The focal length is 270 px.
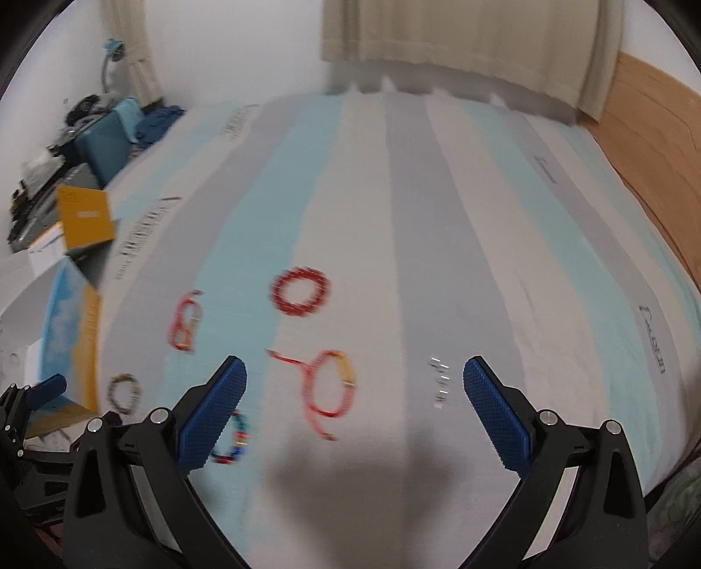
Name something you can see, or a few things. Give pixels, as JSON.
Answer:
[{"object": "teal case", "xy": [104, 140]}, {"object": "gold-bar bracelet", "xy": [329, 385]}, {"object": "wooden board", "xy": [657, 145]}]

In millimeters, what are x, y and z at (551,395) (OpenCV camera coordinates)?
(238, 136, 247)

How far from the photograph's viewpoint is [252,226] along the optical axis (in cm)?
43.2

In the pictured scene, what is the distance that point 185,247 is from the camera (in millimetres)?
403

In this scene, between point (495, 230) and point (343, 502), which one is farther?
point (495, 230)

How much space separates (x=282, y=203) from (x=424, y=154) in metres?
0.375

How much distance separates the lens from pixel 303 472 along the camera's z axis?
21.3 cm

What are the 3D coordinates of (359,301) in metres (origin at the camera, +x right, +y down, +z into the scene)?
(0.003, 0.021, 0.335)

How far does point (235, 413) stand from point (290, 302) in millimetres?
153

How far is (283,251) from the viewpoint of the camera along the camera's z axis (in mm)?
393

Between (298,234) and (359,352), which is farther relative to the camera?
(298,234)

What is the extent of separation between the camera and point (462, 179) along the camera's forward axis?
0.536 metres

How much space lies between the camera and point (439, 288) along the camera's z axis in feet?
1.145

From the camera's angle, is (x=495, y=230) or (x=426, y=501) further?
(x=495, y=230)

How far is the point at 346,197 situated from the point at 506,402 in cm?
46.3

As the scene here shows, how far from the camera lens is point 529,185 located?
1.788 feet

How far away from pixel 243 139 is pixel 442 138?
1.972 feet

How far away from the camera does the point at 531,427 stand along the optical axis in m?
0.061
